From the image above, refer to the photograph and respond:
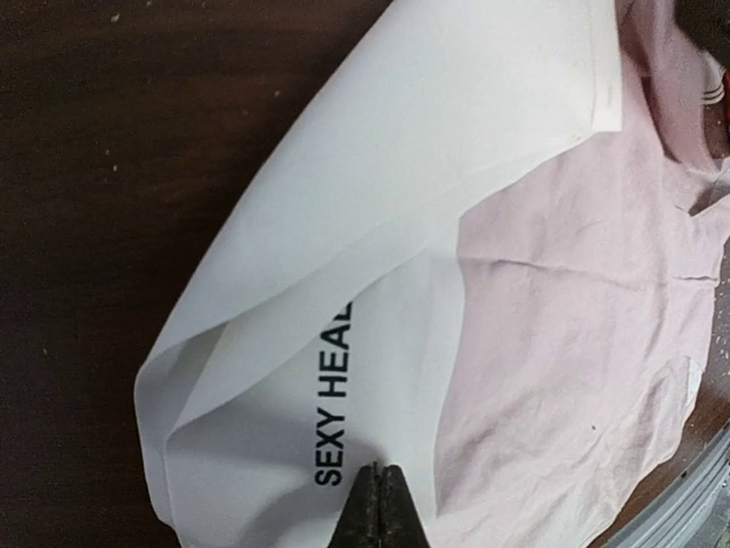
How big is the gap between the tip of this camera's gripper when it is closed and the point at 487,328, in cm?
5.3

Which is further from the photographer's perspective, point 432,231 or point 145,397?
point 432,231

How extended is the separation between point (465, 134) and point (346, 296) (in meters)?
0.053

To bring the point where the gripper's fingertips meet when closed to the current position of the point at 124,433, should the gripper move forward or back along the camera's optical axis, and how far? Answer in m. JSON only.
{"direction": "back", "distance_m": 0.021}

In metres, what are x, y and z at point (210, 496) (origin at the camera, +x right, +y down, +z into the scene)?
(-0.041, 0.053, 0.080)

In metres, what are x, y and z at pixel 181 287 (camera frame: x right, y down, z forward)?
(-0.042, 0.000, 0.076)

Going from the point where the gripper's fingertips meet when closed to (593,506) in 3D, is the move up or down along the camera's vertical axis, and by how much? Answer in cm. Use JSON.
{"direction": "down", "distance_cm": 6.2}

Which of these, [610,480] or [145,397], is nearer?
[145,397]

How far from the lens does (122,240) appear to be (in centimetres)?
6.9

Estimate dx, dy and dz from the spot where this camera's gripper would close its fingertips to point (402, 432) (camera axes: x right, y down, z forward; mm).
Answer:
(6, -12, 5)

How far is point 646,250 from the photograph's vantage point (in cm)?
14.2

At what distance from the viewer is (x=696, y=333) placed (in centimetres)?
18.0

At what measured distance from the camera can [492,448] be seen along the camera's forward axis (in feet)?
0.378

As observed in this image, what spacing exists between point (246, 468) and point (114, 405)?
3.5cm

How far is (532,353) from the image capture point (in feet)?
0.383

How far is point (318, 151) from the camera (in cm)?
8.1

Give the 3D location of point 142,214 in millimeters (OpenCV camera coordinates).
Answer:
(-50, -15, 71)

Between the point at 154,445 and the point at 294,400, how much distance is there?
3.7 centimetres

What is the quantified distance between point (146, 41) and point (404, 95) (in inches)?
2.53

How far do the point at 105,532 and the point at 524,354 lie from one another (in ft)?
0.444

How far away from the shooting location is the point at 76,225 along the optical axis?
6.5cm

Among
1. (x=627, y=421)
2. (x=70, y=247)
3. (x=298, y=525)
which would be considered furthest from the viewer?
(x=627, y=421)

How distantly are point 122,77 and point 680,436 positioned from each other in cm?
33.2

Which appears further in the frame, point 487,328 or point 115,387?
point 487,328

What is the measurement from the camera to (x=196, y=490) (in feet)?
0.259

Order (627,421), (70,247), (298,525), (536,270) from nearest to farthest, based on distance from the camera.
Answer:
(70,247) → (298,525) → (536,270) → (627,421)

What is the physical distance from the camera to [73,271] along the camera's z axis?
0.065 meters
